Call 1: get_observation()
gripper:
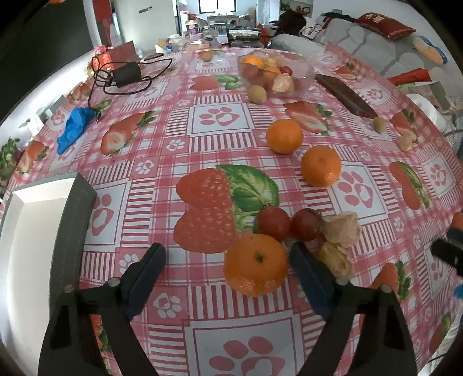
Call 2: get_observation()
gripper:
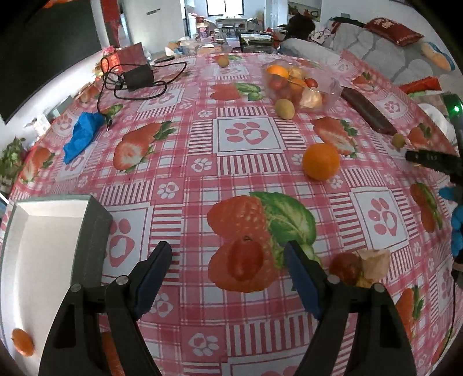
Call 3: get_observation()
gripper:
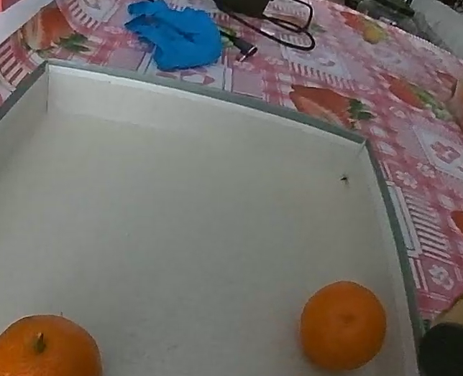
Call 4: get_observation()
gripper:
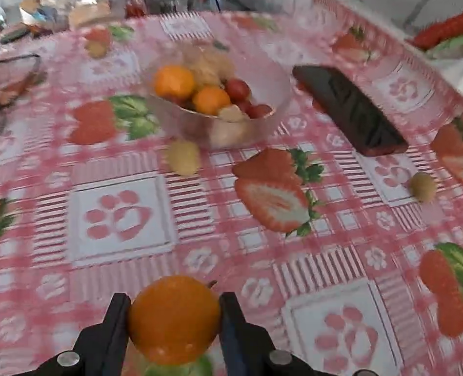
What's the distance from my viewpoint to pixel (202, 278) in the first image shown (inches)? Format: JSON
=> {"answer_in": 4.3}
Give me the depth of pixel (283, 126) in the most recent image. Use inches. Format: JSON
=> {"answer_in": 11.2}
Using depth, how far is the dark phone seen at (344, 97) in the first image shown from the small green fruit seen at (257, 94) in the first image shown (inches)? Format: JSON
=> {"answer_in": 7.3}
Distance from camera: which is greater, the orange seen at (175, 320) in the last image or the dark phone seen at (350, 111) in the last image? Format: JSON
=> {"answer": "dark phone"}
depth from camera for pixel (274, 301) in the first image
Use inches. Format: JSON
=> {"answer_in": 3.9}
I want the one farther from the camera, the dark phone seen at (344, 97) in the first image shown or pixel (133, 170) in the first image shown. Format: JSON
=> {"answer": "dark phone seen at (344, 97) in the first image shown"}
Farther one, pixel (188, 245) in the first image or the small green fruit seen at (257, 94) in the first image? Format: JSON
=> {"answer": "small green fruit seen at (257, 94) in the first image"}
